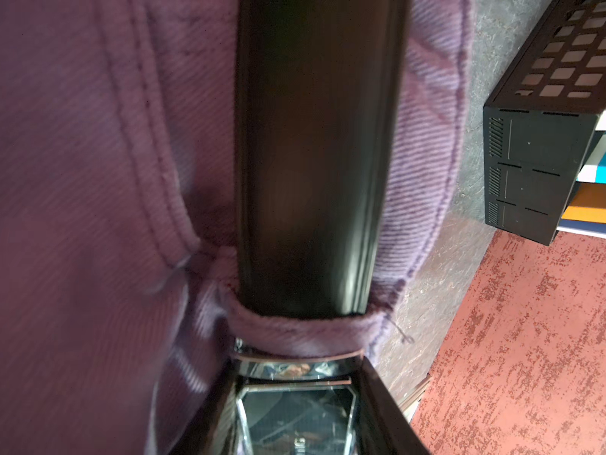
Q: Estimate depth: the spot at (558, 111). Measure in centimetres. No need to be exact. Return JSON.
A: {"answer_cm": 24}
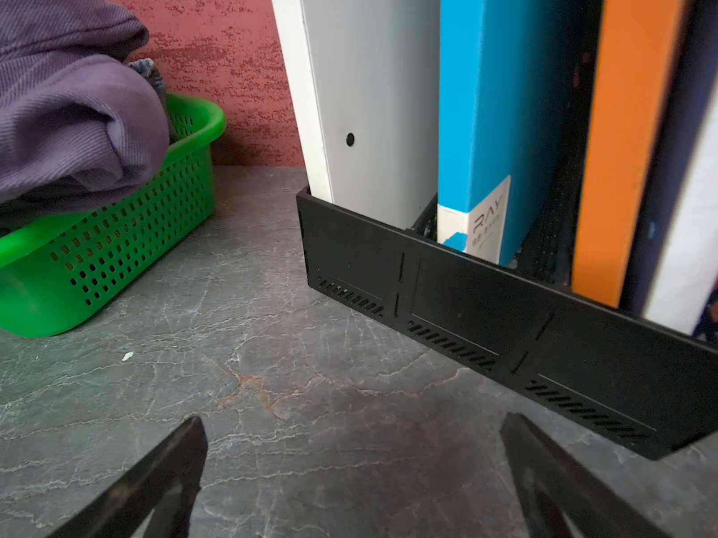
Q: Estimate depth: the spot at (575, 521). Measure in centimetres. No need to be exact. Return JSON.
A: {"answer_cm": 7}
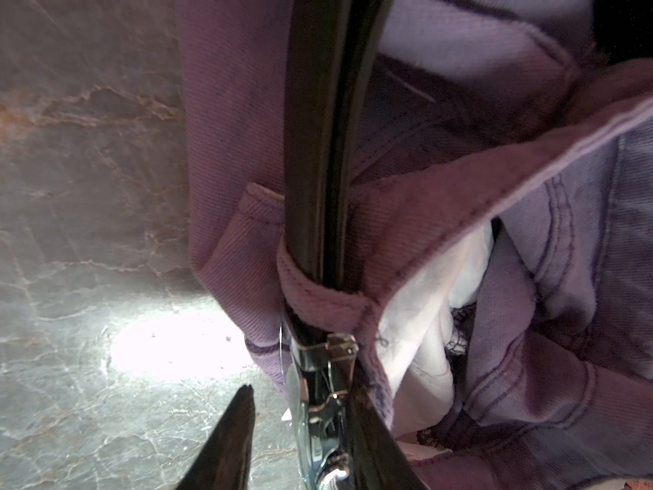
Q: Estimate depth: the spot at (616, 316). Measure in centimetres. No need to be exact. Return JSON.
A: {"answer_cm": 15}
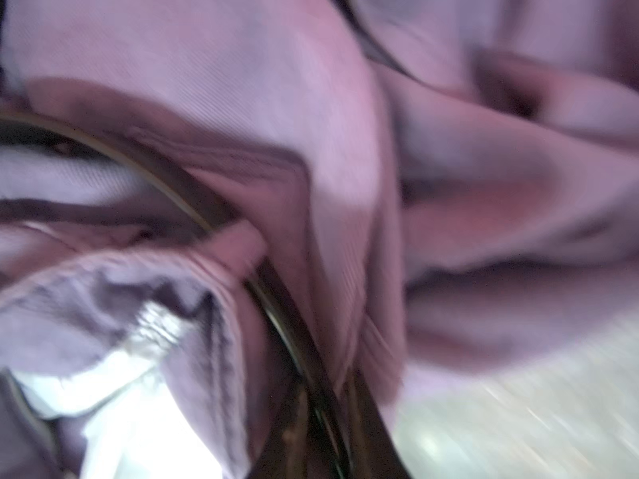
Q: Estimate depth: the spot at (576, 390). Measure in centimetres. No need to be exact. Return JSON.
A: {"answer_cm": 13}
